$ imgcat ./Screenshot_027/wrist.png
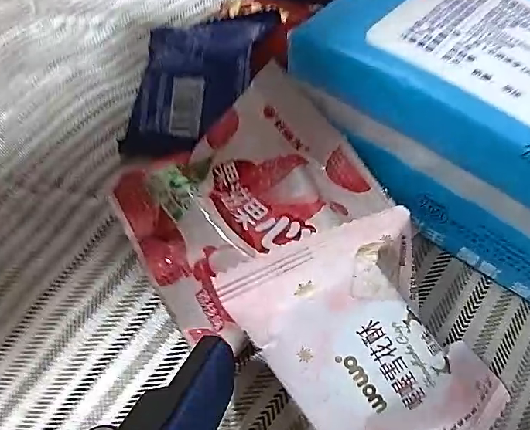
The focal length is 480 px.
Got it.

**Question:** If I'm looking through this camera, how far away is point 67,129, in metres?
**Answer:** 0.185 metres

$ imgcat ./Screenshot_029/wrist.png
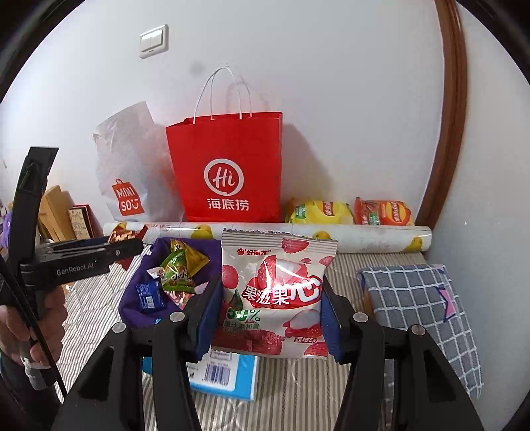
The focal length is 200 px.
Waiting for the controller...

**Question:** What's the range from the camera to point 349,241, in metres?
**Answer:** 0.407 metres

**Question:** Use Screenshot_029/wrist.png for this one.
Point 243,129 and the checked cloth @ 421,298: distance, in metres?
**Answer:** 0.460 metres

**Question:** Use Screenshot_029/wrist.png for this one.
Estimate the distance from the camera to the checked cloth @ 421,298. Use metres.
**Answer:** 0.290 metres

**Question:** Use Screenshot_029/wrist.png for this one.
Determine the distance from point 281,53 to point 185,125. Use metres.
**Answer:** 0.266 metres

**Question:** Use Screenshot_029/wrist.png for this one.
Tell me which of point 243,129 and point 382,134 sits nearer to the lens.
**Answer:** point 243,129

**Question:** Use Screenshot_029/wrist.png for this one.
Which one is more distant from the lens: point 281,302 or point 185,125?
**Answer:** point 185,125

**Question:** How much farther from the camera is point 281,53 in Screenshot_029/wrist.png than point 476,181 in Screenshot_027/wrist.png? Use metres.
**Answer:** 0.218 metres

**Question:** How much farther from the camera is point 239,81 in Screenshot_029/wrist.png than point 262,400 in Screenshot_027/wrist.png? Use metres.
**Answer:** 0.253 metres

